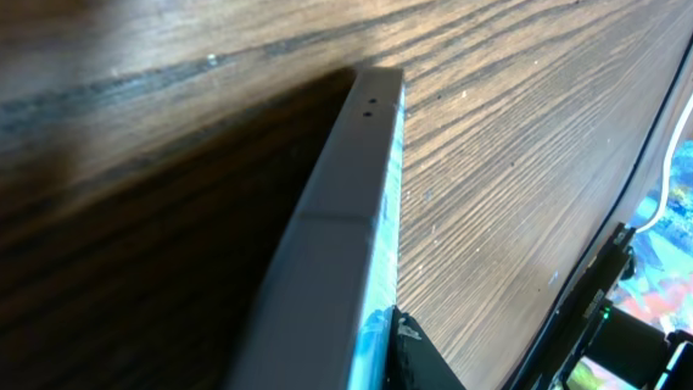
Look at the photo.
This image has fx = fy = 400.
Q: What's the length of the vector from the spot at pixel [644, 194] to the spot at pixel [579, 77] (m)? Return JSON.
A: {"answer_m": 0.46}
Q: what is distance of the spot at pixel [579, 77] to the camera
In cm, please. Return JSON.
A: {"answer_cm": 16}
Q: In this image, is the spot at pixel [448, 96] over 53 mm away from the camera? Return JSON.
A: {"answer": true}
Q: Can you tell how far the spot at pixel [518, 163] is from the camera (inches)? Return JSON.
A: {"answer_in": 6}
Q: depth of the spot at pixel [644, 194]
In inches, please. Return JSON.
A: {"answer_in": 20}
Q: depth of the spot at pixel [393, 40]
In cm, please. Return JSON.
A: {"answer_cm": 8}
